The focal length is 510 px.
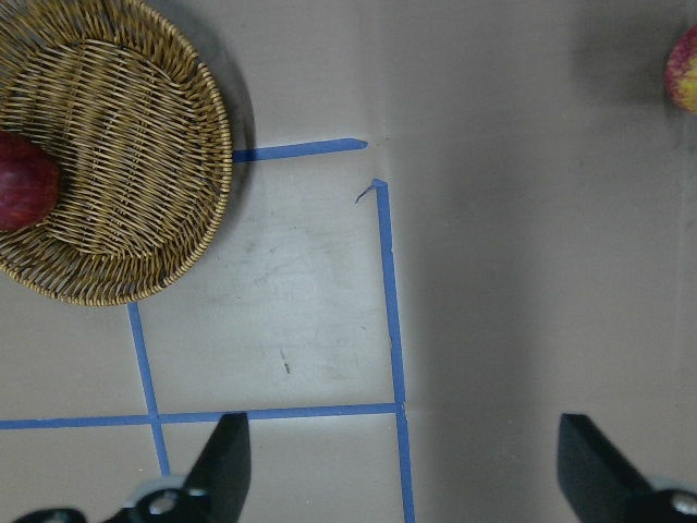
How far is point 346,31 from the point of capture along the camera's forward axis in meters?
0.392

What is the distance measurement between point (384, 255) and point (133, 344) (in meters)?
0.249

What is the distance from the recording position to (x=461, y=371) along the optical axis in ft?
1.475

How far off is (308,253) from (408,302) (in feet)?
0.315

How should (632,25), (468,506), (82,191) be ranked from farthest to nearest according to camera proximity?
1. (468,506)
2. (82,191)
3. (632,25)

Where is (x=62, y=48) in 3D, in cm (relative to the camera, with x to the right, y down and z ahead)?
(-24.1, -17.3, 41.2)

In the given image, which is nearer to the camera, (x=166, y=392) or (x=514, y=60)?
(x=514, y=60)

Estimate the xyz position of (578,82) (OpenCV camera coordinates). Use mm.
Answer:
(168, -136, 386)

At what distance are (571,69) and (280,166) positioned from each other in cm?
23.8

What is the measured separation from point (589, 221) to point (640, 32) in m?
0.144

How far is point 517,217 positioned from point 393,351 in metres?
0.156

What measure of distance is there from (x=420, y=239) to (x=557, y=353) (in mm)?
155

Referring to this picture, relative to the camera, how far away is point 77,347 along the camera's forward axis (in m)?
0.479

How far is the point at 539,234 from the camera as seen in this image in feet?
1.363

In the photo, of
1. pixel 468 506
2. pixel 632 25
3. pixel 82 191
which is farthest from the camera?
pixel 468 506

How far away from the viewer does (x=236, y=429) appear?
4.99 inches

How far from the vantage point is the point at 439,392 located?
1.497 feet

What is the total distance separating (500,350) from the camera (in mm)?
442

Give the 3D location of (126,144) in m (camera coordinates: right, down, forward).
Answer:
(-0.193, -0.097, 0.424)

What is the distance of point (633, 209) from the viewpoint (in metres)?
0.404

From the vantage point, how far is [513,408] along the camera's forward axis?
454 millimetres

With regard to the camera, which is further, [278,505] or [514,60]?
[278,505]

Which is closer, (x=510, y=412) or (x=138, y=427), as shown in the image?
(x=510, y=412)
